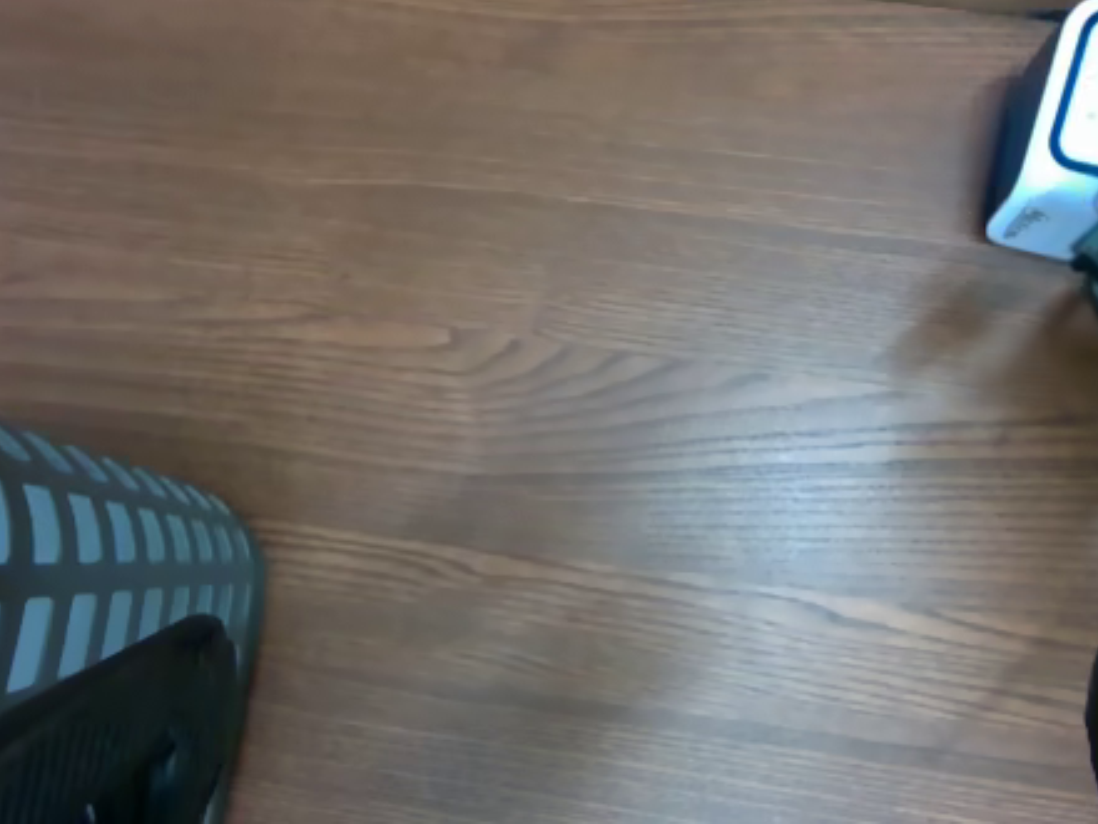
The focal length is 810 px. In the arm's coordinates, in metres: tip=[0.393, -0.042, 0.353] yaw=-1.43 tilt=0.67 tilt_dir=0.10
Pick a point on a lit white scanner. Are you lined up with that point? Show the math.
Lit white scanner: pixel (1096, 88)
Spot straight below the gripper: (627, 580)
Offset right in the image ~ 0.241 m
Offset up in the image ~ 0.256 m
Image right, in the arm's axes = (cos(yaw), sin(yaw)) = (cos(-1.43), sin(-1.43)) = (0.140, -0.990)
Image up, in the arm's axes = (-sin(yaw), cos(yaw)) = (0.990, 0.140)
Move = offset right * image right + offset up * image up = 0.241 * (0.140, -0.990) + 0.256 * (0.990, 0.140) = (0.287, -0.203) m
New position = tip + move = (0.393, -0.042) + (0.287, -0.203) = (0.680, -0.245) m
Distance to move = sqrt(0.287**2 + (-0.203)**2) = 0.352 m
Lined up (within 0.02 m)? 0.352 >= 0.02, so no
